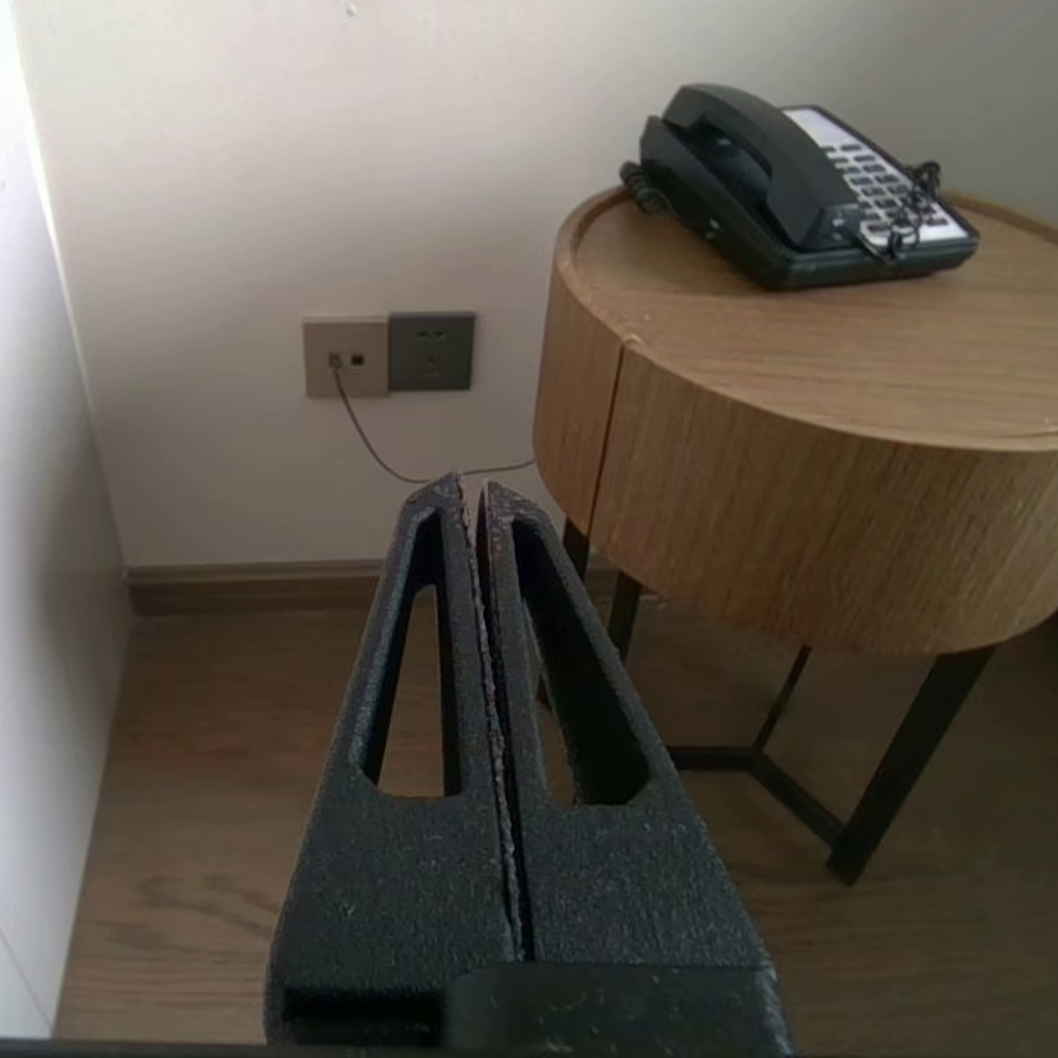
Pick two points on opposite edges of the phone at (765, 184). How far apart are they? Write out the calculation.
Real size ≈ 23.7 cm
Endpoints: (645, 125), (942, 270)
Apparent size = √((942 - 645)² + (270 - 125)²) = 331 px
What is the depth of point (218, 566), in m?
1.19
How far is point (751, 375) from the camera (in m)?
0.54
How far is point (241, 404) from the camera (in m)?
1.02
